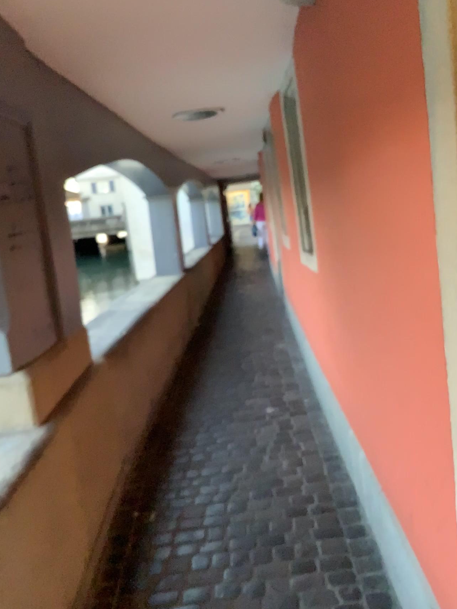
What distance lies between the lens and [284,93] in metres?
3.58

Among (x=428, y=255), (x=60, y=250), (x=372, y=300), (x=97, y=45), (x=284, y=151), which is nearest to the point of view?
(x=428, y=255)

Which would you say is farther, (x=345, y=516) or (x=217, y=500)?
(x=217, y=500)

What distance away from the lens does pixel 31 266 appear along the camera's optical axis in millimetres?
2202

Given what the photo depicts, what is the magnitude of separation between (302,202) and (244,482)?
5.84 ft

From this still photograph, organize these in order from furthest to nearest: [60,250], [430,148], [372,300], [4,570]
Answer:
[60,250], [372,300], [4,570], [430,148]

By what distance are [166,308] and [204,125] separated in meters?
1.57

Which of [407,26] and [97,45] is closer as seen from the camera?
[407,26]

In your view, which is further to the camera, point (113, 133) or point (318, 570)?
point (113, 133)

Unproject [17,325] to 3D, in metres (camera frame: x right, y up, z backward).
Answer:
(-0.75, -0.07, -2.05)

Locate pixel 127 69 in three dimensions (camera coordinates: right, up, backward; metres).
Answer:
(-0.49, 1.13, -2.72)

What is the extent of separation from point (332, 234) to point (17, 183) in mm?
1231

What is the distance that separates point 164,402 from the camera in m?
4.16

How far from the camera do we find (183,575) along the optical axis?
86.1 inches

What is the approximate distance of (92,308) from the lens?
384 centimetres

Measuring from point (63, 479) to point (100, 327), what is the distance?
158 centimetres

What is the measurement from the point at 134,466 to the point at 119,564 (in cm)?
82

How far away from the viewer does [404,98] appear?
114cm

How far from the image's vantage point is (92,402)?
8.47 feet

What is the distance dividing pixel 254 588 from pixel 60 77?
2379 mm

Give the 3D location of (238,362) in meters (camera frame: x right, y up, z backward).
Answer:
(0.09, -0.48, -4.83)

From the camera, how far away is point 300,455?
302 centimetres

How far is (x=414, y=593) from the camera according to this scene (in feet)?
5.26
